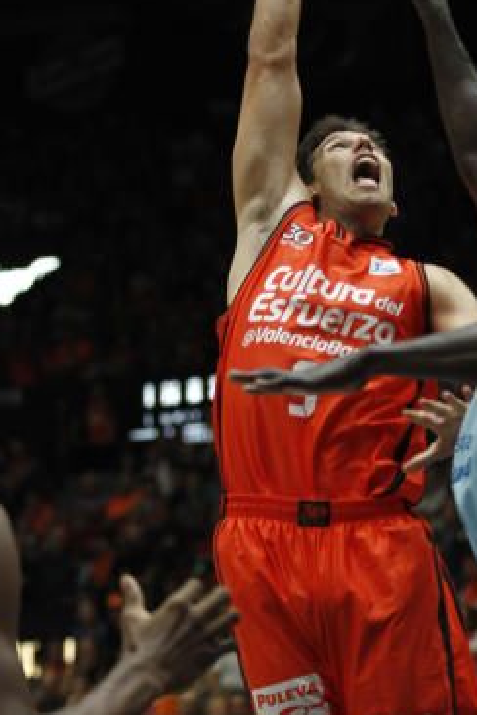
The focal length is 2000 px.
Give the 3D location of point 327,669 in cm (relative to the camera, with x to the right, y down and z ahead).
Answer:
(24, 83, 530)

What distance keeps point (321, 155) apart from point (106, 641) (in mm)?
11779

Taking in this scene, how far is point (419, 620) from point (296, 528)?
1.39ft

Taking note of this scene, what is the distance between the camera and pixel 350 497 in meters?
5.40

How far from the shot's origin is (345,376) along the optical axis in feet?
11.8

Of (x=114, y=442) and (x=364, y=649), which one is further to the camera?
(x=114, y=442)

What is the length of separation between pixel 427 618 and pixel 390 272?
1012 mm

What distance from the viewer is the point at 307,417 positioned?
545 centimetres

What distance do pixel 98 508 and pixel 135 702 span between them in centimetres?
1723

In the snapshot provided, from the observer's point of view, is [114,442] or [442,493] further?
[114,442]

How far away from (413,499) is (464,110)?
1152 millimetres

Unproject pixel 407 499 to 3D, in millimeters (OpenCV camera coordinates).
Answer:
(463, 388, 5469)

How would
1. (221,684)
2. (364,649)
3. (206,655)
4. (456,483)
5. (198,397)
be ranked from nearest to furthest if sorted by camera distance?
(206,655) < (456,483) < (364,649) < (221,684) < (198,397)

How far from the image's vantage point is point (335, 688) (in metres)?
5.30

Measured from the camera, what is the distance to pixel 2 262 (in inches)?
998

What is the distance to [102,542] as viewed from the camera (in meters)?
19.4

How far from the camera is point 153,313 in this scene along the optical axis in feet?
75.8

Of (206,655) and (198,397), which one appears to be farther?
(198,397)

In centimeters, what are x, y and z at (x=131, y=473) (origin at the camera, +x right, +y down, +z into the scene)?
(-112, 122, 2098)

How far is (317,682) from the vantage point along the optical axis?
208 inches

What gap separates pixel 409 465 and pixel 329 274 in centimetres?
81

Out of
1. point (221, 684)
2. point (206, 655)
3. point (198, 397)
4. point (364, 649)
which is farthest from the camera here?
point (198, 397)

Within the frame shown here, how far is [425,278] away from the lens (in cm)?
565
